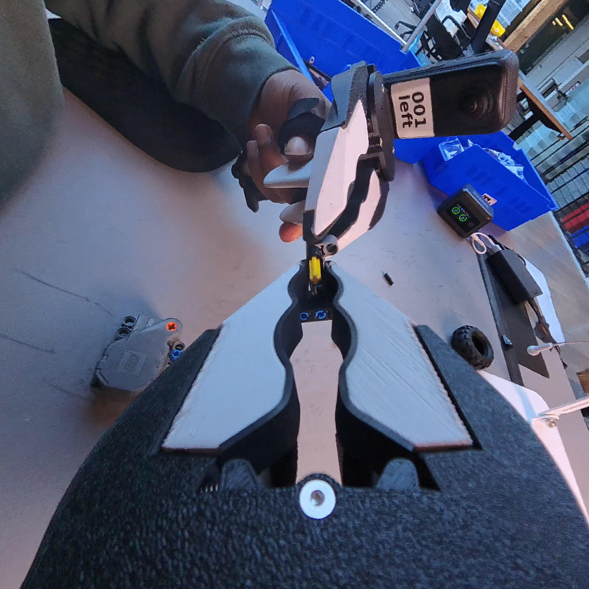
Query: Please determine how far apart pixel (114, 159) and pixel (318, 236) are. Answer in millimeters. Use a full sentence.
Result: The estimated distance from pixel (318, 236) to pixel (114, 159) is 220mm.
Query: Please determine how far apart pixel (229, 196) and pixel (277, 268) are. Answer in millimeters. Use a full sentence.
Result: The estimated distance from pixel (277, 268) to pixel (229, 196) is 88mm.
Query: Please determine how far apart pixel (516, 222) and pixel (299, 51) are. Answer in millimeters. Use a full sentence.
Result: The estimated distance from pixel (299, 51) to pixel (516, 222) is 563mm.
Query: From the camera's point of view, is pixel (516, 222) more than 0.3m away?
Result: Yes
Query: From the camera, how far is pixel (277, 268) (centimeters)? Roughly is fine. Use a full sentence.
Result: Pixel (277, 268) sits 30cm from the camera.
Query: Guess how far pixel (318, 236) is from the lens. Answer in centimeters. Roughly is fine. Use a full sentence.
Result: The depth of pixel (318, 236) is 15cm.
